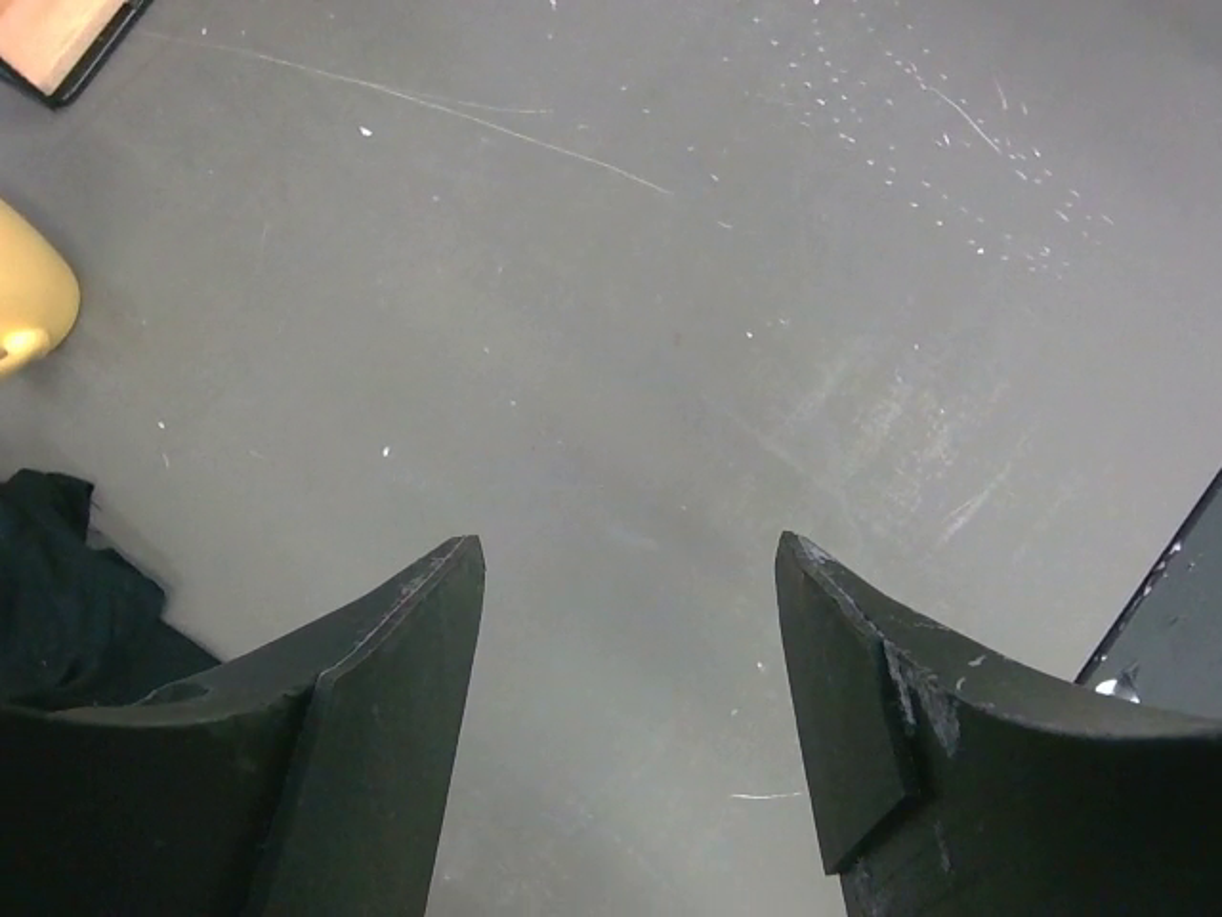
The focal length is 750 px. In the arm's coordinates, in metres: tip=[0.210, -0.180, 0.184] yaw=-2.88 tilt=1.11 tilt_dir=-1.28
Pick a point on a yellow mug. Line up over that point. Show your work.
Yellow mug: pixel (41, 291)
Going straight down, the gripper lands at: (655, 600)
Error right in the picture ≈ -0.266 m
Error up in the picture ≈ 0.132 m
Picture right, in the arm's axes = (cos(yaw), sin(yaw)) = (cos(-2.88), sin(-2.88)) = (-0.966, -0.259)
Picture up, in the arm's axes = (-sin(yaw), cos(yaw)) = (0.259, -0.966)
Move = error right × picture right + error up × picture up = -0.266 × (-0.966, -0.259) + 0.132 × (0.259, -0.966) = (0.291, -0.059) m
New position = tip + move = (0.210, -0.180) + (0.291, -0.059) = (0.501, -0.239) m
Distance to move = √(0.291² + (-0.059)²) = 0.297 m
Lined up before moving (within 0.02 m)? 0.297 ≥ 0.02, so no
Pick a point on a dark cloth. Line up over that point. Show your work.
Dark cloth: pixel (79, 610)
Going straight down, the gripper lands at: (655, 600)
Error right in the picture ≈ -0.228 m
Error up in the picture ≈ -0.005 m
Picture right, in the arm's axes = (cos(yaw), sin(yaw)) = (cos(-2.88), sin(-2.88)) = (-0.966, -0.259)
Picture up, in the arm's axes = (-sin(yaw), cos(yaw)) = (0.259, -0.966)
Move = error right × picture right + error up × picture up = -0.228 × (-0.966, -0.259) + (-0.005) × (0.259, -0.966) = (0.219, 0.064) m
New position = tip + move = (0.210, -0.180) + (0.219, 0.064) = (0.429, -0.116) m
Distance to move = √(0.219² + 0.064²) = 0.228 m
Lined up before moving (within 0.02 m)? 0.228 ≥ 0.02, so no
